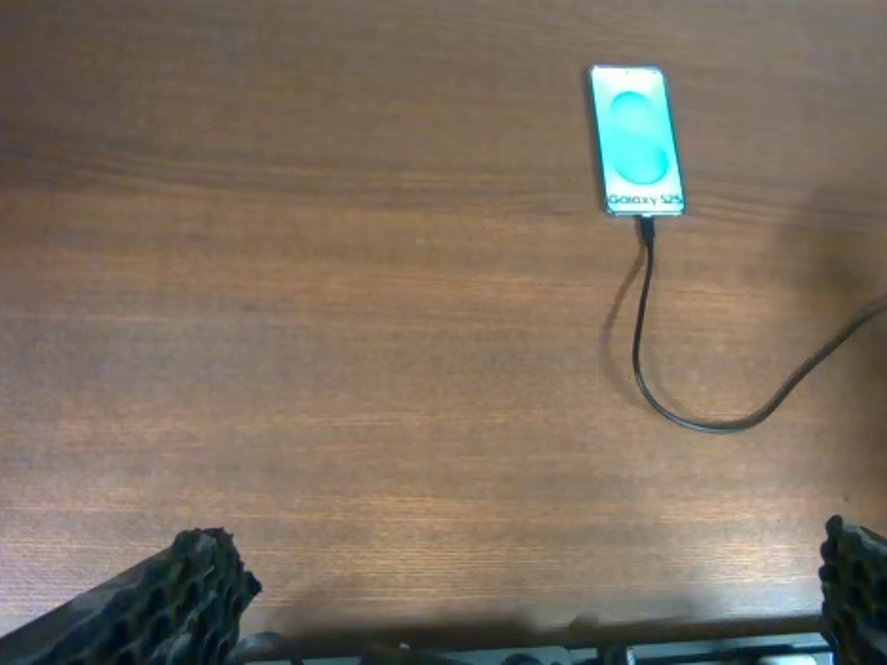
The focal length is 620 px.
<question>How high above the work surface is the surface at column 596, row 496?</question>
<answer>0.000m</answer>
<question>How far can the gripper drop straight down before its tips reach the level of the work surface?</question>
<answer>0.346m</answer>
